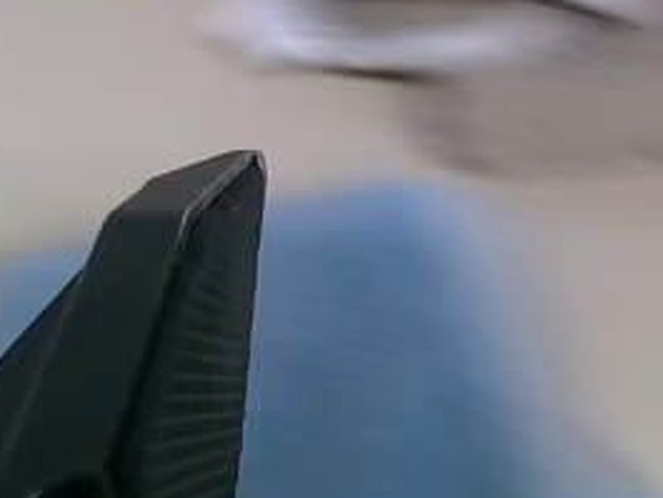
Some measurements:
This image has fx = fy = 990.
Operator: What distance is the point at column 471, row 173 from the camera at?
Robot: About 0.288 meters
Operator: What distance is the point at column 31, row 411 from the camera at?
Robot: About 0.066 meters
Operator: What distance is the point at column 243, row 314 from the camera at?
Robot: About 0.094 meters
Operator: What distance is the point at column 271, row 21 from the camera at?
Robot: About 0.323 meters
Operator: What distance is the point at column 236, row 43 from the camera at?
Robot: About 0.319 meters
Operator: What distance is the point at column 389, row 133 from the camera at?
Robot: About 0.296 meters
